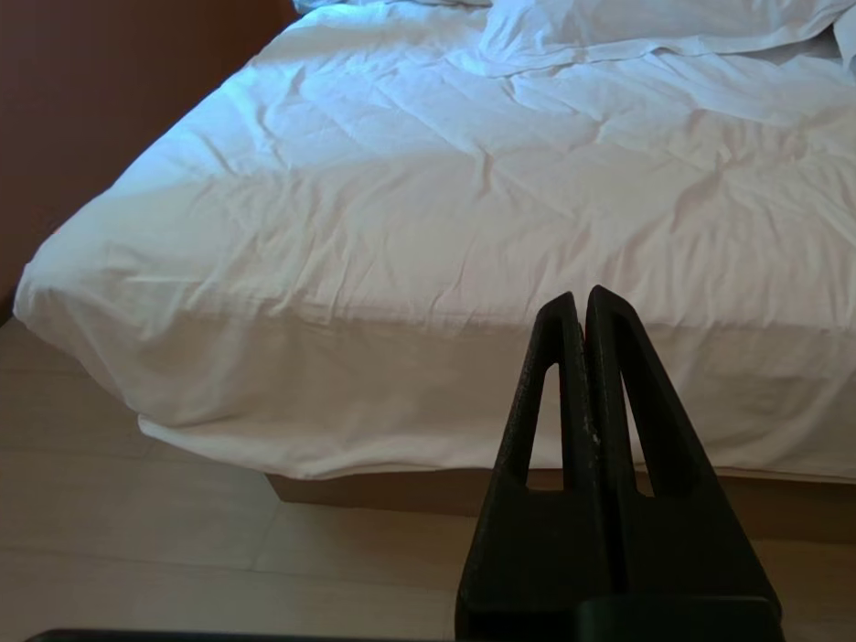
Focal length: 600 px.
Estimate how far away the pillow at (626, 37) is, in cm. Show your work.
Physical size: about 59.7 cm
Edge pixels: (481, 37), (809, 37)
Apparent size = 809 - 481 = 328 px
Distance = focal length * physical size / apparent size = 600 * 59.7 / 328 = 109.2 cm
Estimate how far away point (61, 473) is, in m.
1.26
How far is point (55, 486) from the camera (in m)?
1.24
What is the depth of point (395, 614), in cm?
99.8
